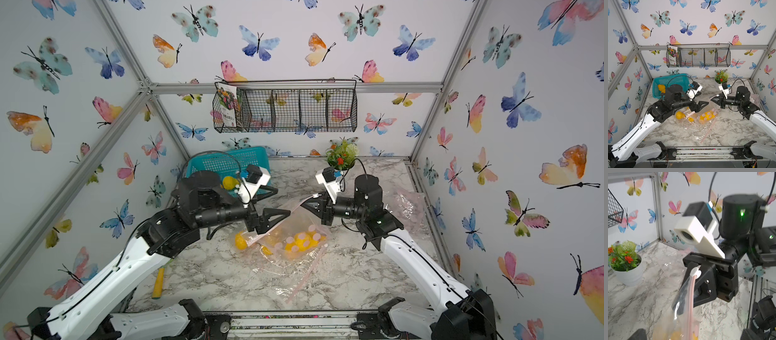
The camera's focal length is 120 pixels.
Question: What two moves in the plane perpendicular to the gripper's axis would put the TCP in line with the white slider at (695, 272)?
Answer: 0.6 cm right; 0.3 cm up

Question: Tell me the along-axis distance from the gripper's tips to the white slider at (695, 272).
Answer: 8.9 cm

